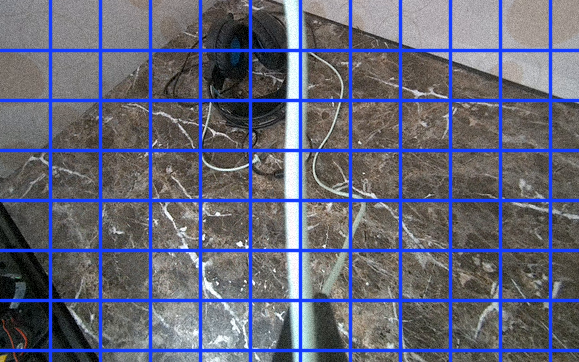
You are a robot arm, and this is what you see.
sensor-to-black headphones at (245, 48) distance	0.501 m
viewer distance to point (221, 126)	0.483 m
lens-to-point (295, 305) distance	0.084 m
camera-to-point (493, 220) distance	0.315 m
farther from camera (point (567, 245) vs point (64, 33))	Point (64, 33)
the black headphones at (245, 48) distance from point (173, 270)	0.412 m
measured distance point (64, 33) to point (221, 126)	0.398 m
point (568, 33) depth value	0.327 m
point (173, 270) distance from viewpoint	0.383 m
